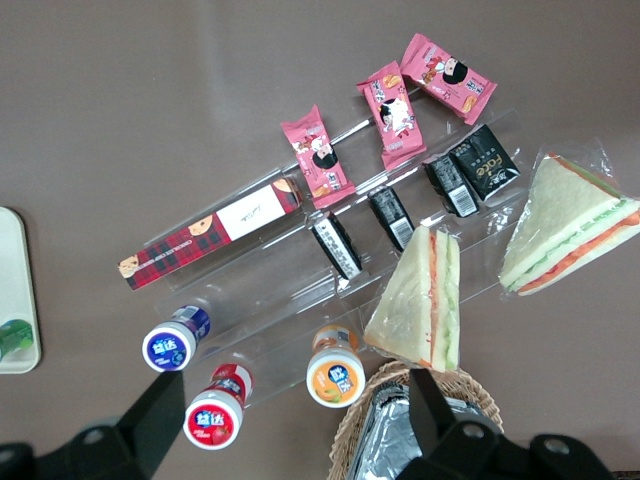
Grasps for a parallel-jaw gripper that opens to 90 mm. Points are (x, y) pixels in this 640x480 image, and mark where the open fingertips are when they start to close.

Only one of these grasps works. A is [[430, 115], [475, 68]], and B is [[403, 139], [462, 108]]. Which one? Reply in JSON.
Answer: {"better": "A", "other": "too_narrow"}

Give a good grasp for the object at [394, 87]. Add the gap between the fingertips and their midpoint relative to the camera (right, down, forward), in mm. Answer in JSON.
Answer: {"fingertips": [[419, 106], [478, 72]], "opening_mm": 88, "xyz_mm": [164, -199, 505]}

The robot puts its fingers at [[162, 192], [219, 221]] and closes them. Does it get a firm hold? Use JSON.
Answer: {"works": false, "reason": "finger_hits_object"}

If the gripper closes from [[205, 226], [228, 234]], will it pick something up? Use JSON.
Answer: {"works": false, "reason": "too_narrow"}

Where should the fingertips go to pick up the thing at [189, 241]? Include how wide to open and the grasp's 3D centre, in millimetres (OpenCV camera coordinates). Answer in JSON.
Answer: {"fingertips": [[203, 211], [226, 253]], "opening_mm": 62, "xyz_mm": [-141, -10, 496]}

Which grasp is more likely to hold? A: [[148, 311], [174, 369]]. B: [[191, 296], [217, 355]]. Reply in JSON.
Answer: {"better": "A", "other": "slips"}

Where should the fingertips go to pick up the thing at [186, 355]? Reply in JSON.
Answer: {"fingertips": [[164, 304], [188, 363]]}

